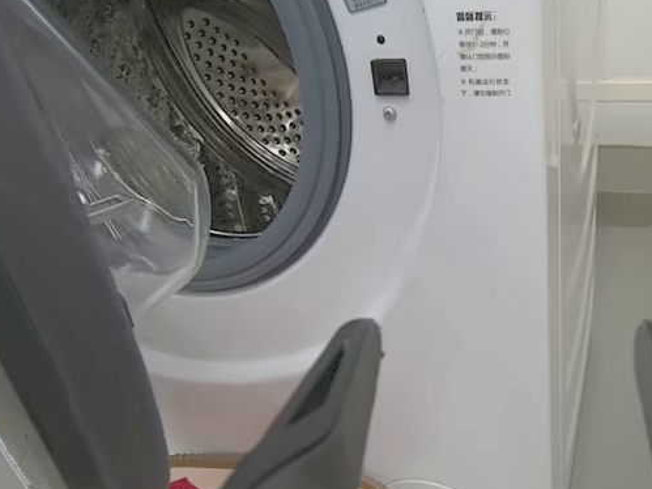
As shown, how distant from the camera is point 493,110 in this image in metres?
0.35

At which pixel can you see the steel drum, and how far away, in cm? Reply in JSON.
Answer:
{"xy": [200, 64], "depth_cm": 83.5}

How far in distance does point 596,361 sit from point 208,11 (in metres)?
0.63

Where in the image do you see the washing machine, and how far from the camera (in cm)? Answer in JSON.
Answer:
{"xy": [490, 288], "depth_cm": 39.8}

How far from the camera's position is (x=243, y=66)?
0.82 meters

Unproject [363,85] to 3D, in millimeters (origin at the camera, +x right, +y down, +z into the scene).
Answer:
(23, -94, 395)

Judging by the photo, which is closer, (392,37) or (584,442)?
(392,37)

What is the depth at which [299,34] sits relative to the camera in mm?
394

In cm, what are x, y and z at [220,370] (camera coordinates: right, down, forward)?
(-8.3, 10.2, 54.9)

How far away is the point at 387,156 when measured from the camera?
0.41m

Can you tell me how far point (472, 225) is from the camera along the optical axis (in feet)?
1.26

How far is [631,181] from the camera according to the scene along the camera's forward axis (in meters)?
1.10

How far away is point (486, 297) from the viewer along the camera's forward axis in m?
0.40

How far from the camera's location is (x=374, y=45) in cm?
38.1

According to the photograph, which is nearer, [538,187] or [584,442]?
[538,187]

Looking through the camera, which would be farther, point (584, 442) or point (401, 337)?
point (584, 442)

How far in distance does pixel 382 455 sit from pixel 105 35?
0.54 metres

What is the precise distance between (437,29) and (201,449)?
41.9 cm

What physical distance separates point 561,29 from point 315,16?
0.457 feet
